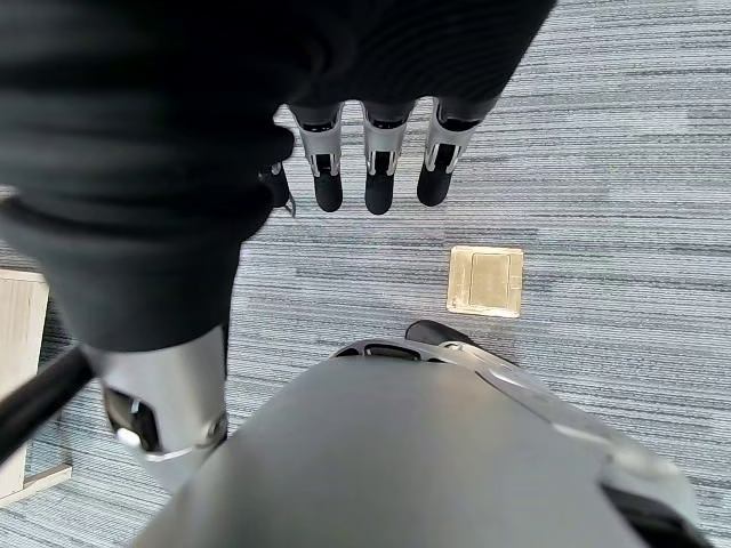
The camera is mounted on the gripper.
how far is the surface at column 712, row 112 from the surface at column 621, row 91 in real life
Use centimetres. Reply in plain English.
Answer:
That's roughly 12.0 cm.
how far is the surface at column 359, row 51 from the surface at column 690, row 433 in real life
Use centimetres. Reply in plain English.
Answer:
That's roughly 64.2 cm.
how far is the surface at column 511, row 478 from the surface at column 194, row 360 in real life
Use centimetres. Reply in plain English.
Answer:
That's roughly 7.6 cm.
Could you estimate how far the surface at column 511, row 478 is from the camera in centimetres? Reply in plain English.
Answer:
8.4 cm.
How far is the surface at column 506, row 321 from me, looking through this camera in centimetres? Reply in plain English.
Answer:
About 52.1 cm from the camera.
